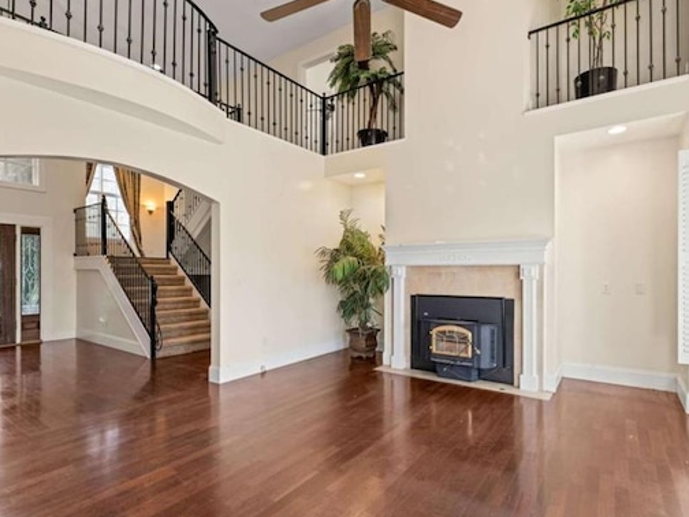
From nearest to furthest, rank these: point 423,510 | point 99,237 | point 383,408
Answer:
point 423,510 → point 383,408 → point 99,237

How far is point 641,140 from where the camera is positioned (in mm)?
4329

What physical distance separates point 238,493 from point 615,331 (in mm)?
4494

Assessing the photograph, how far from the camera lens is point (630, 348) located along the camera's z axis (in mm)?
4397

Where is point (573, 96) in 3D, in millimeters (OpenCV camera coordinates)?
(2915, -2052, 4813)

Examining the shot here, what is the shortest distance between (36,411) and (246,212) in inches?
119

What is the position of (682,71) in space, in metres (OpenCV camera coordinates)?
(3.88, -2.14, 4.24)

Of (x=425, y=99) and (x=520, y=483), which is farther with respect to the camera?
(x=425, y=99)

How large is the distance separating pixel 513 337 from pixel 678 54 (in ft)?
11.9

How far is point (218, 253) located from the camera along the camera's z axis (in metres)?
5.07

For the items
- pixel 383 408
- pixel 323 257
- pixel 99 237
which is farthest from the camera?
pixel 99 237

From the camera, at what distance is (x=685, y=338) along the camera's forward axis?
3.44m

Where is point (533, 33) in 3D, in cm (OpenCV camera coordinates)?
(231, -272, 466)

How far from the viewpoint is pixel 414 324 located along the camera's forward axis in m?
5.27

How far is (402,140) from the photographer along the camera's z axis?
18.3 feet

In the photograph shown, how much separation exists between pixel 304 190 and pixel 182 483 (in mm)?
4421

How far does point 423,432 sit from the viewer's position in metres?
3.28

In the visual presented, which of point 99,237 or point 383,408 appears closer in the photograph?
point 383,408

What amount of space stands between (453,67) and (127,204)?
8662 mm

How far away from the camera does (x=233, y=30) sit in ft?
25.9

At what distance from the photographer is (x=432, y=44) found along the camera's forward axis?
17.5 feet

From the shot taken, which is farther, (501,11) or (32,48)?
(501,11)

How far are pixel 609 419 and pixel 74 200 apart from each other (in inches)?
401
